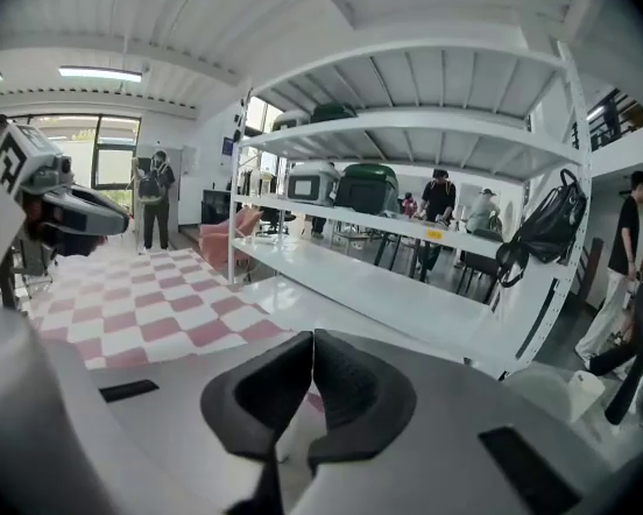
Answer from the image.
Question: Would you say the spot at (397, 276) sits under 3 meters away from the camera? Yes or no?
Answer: yes

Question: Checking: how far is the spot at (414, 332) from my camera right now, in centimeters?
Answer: 70.2

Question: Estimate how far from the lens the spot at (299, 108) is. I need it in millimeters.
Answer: 1210

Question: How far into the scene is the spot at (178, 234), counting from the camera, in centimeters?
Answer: 300.0

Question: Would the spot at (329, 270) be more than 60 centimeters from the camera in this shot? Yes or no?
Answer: yes

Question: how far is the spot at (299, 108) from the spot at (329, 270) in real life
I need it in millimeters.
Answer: 1388

